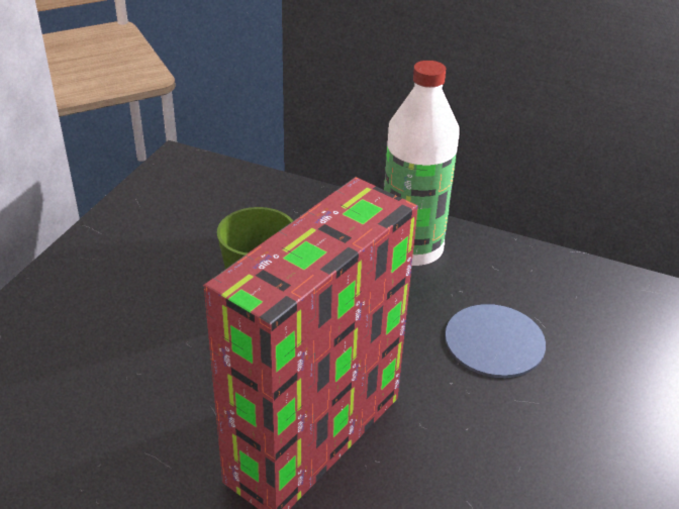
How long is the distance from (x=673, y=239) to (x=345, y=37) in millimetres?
585

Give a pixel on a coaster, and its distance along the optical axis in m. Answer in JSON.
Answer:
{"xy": [495, 340], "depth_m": 0.842}

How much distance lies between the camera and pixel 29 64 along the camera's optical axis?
1106mm

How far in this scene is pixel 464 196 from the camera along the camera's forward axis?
4.647 ft

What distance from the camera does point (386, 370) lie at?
736 millimetres

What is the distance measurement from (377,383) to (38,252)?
68.7cm

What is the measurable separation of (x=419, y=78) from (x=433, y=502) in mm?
385

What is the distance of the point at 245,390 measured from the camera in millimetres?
609

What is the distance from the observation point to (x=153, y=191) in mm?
1025

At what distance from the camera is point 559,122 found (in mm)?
1272

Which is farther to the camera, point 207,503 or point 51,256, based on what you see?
point 51,256

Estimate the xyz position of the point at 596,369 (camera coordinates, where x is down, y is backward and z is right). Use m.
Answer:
(0.109, -0.823, 0.244)

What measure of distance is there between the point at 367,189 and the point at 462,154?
73.7 centimetres

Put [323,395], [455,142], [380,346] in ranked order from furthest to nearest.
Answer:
[455,142]
[380,346]
[323,395]

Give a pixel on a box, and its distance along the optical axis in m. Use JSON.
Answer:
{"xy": [309, 340], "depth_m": 0.599}

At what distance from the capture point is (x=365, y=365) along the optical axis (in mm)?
695

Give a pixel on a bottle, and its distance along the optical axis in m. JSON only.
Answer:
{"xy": [423, 158], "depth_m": 0.846}

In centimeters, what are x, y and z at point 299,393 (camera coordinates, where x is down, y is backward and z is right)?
(9.9, -62.1, -2.9)

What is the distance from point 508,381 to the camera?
80.8 cm

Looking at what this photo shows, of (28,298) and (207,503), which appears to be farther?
(28,298)
